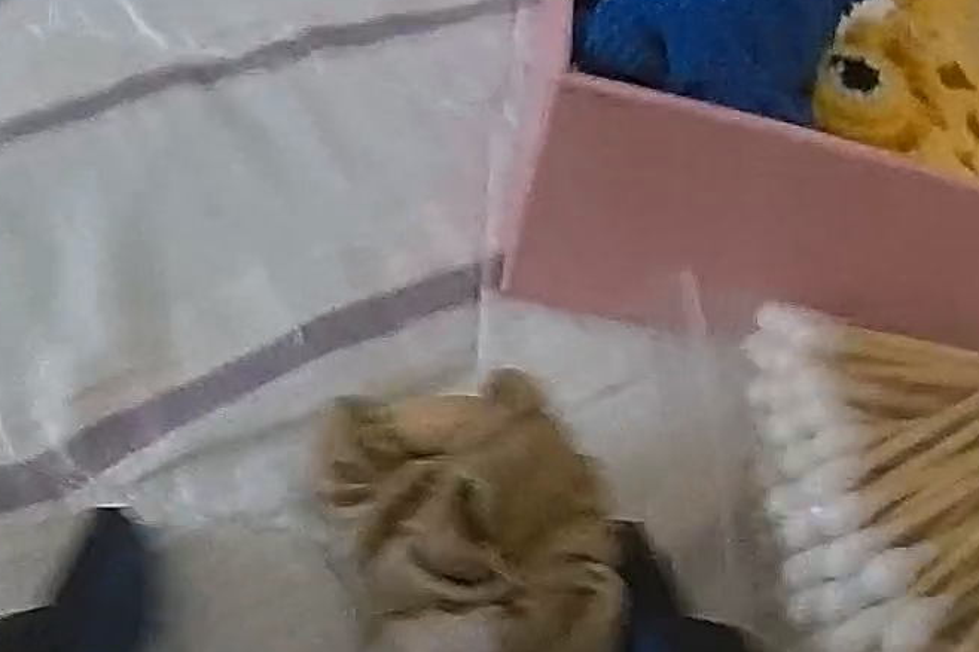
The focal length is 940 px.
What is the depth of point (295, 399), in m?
0.14
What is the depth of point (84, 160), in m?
0.16
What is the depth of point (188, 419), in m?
0.13
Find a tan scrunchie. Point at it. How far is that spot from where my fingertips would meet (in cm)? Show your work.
Where the fingertips would meet: pixel (361, 549), depth: about 13.1 cm
Tan scrunchie: pixel (470, 502), depth: about 10.9 cm
Forward = object depth - fingertip depth = 10.9 - 13.1 = -2.2 cm
Right of the fingertips: about 1.3 cm
Down from the fingertips: about -1.1 cm
Straight-line distance = sqrt(forward^2 + right^2 + down^2) = sqrt((-2.2)^2 + 1.3^2 + (-1.1)^2) = 2.8 cm
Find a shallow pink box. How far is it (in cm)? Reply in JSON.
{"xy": [636, 194], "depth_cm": 13.6}
